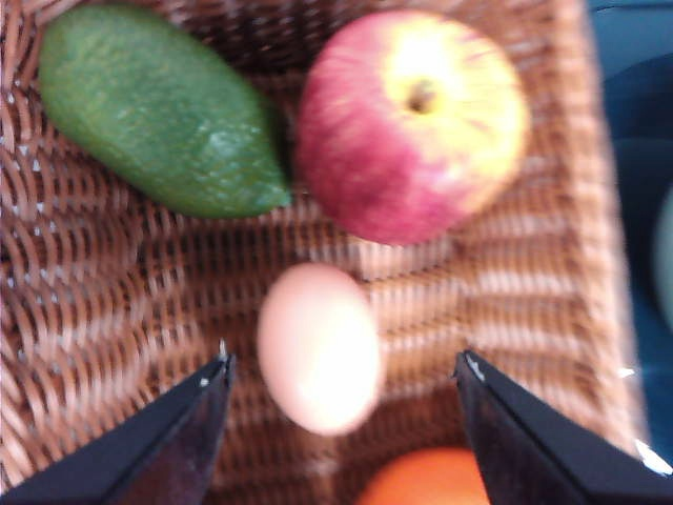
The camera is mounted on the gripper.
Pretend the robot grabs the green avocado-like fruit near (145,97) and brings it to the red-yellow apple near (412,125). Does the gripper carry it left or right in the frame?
right
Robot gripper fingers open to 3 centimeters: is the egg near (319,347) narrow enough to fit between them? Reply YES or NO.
NO
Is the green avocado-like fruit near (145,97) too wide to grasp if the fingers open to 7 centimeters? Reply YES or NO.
NO
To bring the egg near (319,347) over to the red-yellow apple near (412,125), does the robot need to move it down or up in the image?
up
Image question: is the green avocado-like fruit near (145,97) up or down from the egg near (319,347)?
up
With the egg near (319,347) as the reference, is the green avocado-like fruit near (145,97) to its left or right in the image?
left
